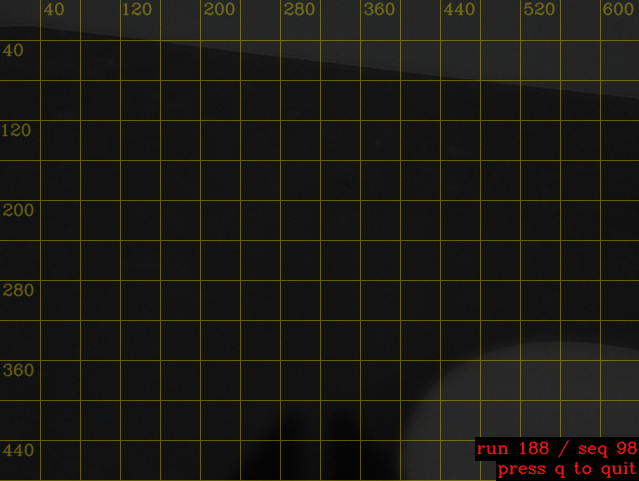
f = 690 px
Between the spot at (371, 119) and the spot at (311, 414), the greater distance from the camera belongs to the spot at (371, 119).
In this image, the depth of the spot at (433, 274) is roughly 40.4 centimetres.
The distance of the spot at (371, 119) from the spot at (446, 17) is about 18.4 centimetres.
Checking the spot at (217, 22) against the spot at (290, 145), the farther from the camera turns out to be the spot at (217, 22).
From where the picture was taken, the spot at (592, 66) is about 74.6 centimetres away.
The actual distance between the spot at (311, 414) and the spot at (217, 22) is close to 51.4 centimetres.
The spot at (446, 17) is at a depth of 71.4 centimetres.
